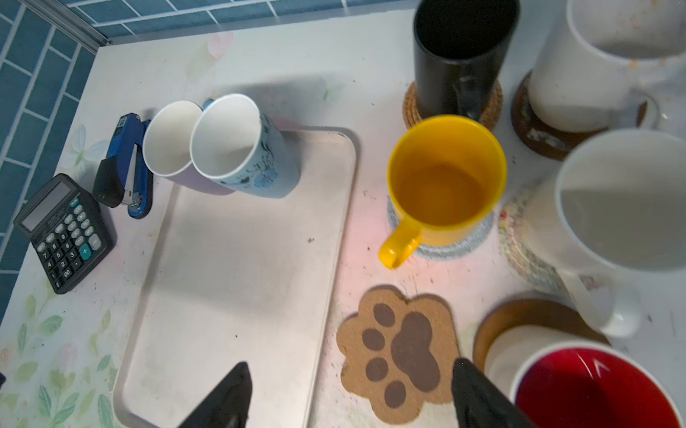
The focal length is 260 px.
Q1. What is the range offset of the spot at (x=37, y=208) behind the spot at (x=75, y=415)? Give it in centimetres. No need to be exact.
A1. 7 cm

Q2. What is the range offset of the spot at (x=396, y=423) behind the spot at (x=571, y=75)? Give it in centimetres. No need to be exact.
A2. 5 cm

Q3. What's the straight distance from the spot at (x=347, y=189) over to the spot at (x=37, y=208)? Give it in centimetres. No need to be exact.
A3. 51 cm

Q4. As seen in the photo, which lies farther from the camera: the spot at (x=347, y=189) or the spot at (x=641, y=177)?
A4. the spot at (x=347, y=189)

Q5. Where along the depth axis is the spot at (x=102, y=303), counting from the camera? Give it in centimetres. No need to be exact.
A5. 40 cm

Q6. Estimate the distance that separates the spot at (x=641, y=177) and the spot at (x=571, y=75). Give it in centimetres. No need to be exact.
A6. 8 cm

